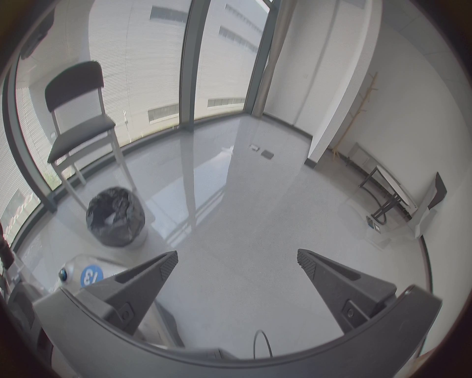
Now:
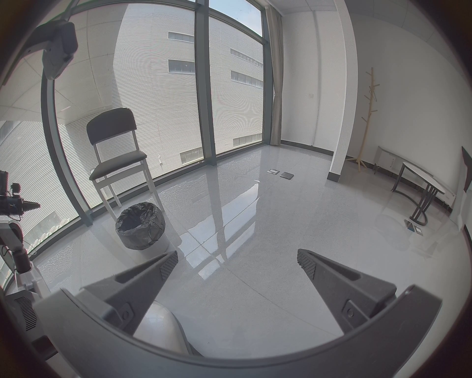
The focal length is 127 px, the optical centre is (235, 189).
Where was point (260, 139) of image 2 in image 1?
[241, 107]
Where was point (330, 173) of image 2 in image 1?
[308, 159]
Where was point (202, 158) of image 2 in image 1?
[177, 122]
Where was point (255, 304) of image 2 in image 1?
[241, 286]
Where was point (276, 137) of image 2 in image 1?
[259, 109]
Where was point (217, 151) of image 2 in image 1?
[195, 116]
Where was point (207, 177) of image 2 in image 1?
[182, 145]
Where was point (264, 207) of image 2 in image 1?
[245, 187]
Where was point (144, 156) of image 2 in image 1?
[113, 124]
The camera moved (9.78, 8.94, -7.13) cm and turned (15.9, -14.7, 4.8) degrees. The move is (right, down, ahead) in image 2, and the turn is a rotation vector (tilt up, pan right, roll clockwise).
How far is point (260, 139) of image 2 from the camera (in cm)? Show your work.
Match in image 1: (241, 107)
Lens distortion: too large to triangulate
Depth ≈ 250.4 cm
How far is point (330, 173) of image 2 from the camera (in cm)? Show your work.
Match in image 1: (308, 159)
Lens distortion: too large to triangulate
Depth ≈ 121.9 cm
